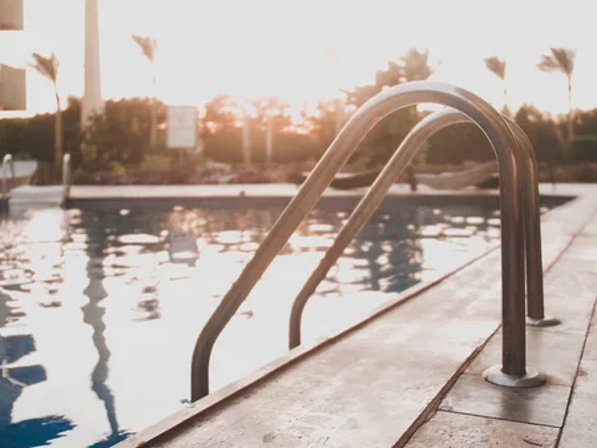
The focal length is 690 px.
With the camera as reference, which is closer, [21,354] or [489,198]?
[21,354]

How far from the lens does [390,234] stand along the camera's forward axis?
992cm

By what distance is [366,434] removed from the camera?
71.6 inches

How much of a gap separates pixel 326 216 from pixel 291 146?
802 inches

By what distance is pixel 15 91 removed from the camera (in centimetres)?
2185

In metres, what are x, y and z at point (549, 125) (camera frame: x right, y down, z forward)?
(10.62, -4.16, 28.51)

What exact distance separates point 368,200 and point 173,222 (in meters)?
9.05

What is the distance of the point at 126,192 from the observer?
1748cm

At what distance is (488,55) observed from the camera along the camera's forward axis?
1545 inches

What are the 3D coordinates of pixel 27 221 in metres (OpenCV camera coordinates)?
(-4.47, -0.04, 11.55)

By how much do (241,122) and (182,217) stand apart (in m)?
23.0

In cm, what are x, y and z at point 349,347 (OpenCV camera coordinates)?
(20, 49, 272)

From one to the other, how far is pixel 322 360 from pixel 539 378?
769mm

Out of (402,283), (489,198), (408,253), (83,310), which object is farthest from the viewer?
(489,198)

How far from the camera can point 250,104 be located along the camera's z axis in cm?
3440

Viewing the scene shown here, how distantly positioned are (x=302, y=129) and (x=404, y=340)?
32.9m

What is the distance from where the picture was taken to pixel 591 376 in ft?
7.43

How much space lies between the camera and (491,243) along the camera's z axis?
8.77 m

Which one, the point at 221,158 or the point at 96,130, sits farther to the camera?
the point at 221,158

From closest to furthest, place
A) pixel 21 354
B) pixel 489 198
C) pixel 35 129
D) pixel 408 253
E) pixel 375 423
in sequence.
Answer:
pixel 375 423, pixel 21 354, pixel 408 253, pixel 489 198, pixel 35 129

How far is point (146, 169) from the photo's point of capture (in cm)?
2474

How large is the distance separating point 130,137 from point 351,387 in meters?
24.8
